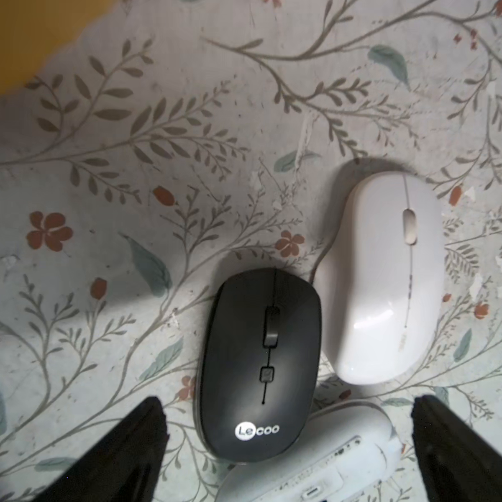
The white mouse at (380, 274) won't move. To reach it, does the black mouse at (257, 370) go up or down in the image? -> Up
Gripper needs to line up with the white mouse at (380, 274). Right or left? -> Right
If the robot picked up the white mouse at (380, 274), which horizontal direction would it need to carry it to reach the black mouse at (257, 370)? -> Left
